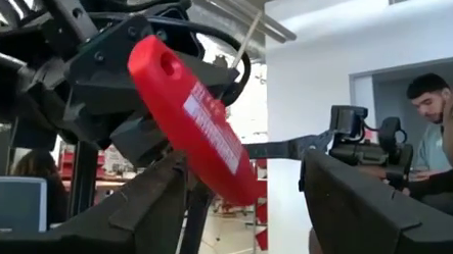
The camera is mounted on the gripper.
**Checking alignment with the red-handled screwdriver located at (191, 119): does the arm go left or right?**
left

